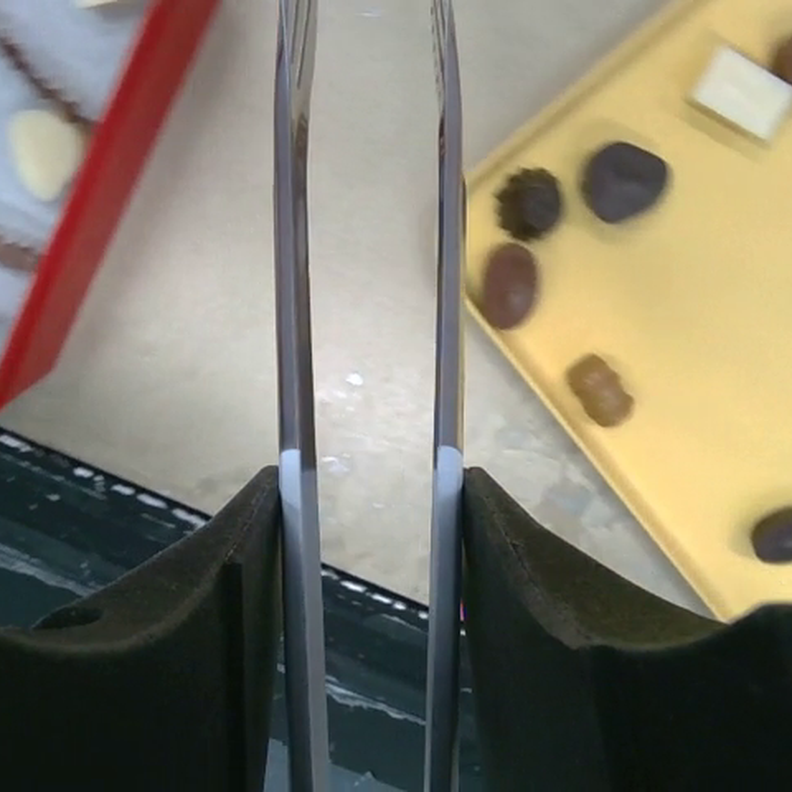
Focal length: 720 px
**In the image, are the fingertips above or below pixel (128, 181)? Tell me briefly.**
In the image, the fingertips are below pixel (128, 181).

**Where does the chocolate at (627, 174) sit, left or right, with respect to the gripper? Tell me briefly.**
Easy: right.

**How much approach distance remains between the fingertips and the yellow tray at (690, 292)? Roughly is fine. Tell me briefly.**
About 158 mm.

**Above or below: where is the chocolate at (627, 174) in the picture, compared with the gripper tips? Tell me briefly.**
In the picture, the chocolate at (627, 174) is above the gripper tips.

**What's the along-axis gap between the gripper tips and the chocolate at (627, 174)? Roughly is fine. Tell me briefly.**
Looks like 164 mm.

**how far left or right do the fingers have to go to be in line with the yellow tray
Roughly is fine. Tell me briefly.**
Approximately 140 mm right.

